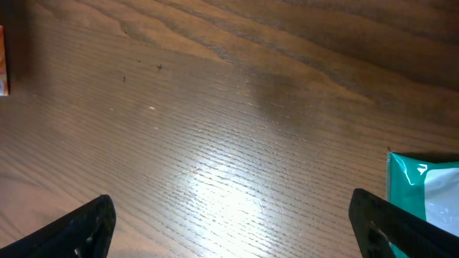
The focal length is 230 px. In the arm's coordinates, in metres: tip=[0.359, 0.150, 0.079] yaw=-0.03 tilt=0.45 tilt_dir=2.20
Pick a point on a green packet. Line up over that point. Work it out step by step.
Green packet: pixel (421, 181)
Where the gripper would land: (260, 164)
Offset right in the picture: about 0.101 m
Offset up in the picture: about -0.001 m
Picture right, in the arm's axes = (cos(yaw), sin(yaw)) = (cos(-0.03), sin(-0.03)) = (1.000, -0.030)
Picture up, in the arm's axes = (-sin(yaw), cos(yaw)) = (0.030, 1.000)
Move = offset right * picture right + offset up * picture up = 0.101 * (1.000, -0.030) + (-0.001) * (0.030, 1.000) = (0.101, -0.004) m
New position = tip + move = (0.359, 0.150) + (0.101, -0.004) = (0.460, 0.146) m
Length of the move = sqrt(0.101^2 + (-0.004)^2) = 0.101 m
Lined up before the move (within 0.02 m)? 0.101 >= 0.02, so no
